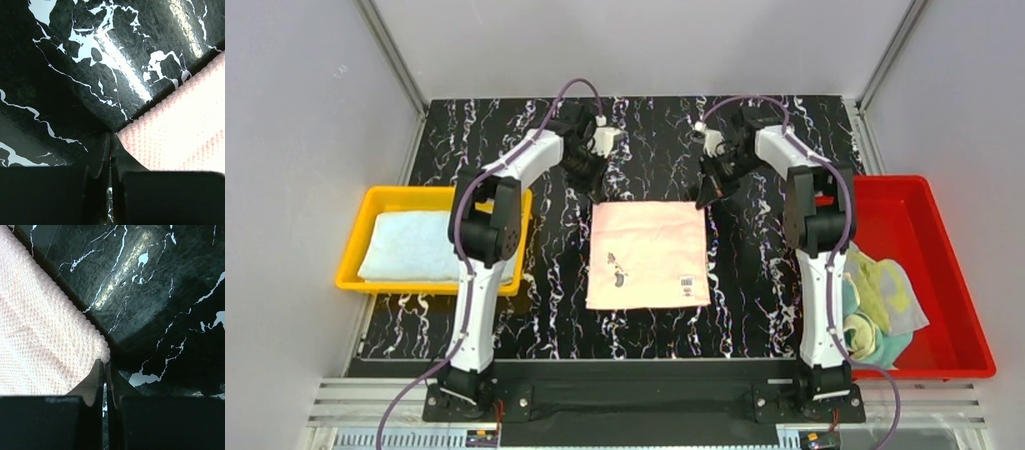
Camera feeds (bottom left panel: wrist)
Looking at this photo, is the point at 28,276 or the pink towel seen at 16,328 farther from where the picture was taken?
the pink towel seen at 16,328
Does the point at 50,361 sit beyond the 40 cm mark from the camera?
no
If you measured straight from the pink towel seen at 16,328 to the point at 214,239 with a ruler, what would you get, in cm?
19.2 cm
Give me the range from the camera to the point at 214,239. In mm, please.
90 mm
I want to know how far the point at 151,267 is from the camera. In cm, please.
10.9 cm
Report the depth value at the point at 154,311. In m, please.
0.118 m
